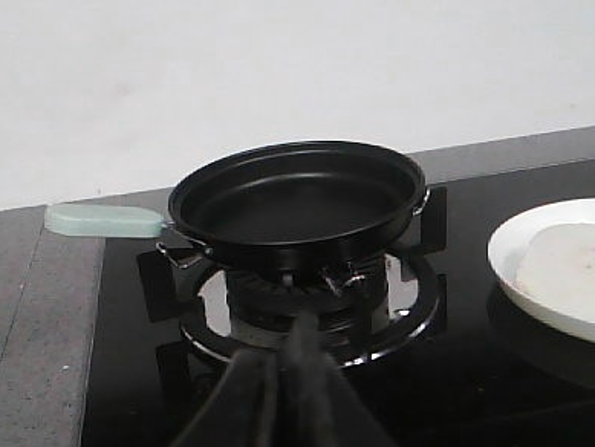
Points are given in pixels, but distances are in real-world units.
Measured point to point, point (37, 285) and point (300, 302) are 241 millimeters apart.
The camera sees point (539, 329) at a depth of 465 millimeters.
Measured from the camera, point (586, 193) is 652 millimeters away.
The depth of point (442, 358) is 447 millimeters.
In this image, the depth of point (208, 135) is roughly 743 millimeters.
Along the camera's viewing axis, point (126, 276) is 583 millimeters out.
distance from point (586, 193) to point (126, 276) is roughly 394 millimeters
